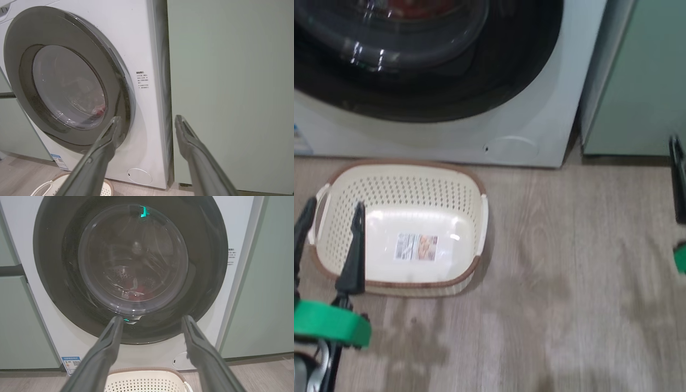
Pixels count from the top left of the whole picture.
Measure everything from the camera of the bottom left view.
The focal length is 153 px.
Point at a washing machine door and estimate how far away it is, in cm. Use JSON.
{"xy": [131, 268], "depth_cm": 45.0}
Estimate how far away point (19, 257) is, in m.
0.374
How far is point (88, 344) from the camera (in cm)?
54.1
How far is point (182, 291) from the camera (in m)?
0.447
